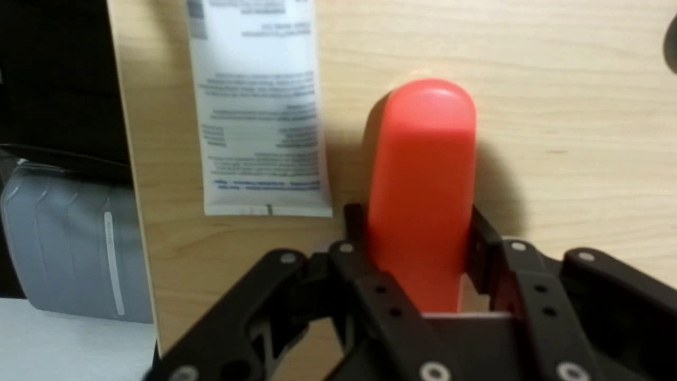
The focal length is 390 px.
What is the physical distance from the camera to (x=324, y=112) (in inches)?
6.00

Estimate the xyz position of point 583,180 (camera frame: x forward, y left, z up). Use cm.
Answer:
(16.3, -10.1, 0.5)

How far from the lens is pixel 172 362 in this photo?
0.260 feet

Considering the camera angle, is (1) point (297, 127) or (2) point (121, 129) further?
(2) point (121, 129)

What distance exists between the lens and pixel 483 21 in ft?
0.46

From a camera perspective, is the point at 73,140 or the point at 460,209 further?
the point at 73,140

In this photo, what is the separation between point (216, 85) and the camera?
127 mm

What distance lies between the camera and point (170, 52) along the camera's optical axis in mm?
144

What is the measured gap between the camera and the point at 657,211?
0.553 feet

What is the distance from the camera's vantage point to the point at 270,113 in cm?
13.3

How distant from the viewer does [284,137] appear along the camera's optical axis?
13.8 cm

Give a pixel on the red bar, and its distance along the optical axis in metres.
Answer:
(426, 174), 0.144 metres

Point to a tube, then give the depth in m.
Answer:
(259, 116), 0.133 m

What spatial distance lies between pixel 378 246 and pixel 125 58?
0.12 m

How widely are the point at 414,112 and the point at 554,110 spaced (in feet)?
0.20

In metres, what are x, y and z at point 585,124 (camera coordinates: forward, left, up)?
(0.155, -0.097, 0.027)

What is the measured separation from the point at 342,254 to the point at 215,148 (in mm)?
61

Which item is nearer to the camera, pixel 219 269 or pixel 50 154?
pixel 219 269

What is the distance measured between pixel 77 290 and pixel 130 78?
2.956 feet
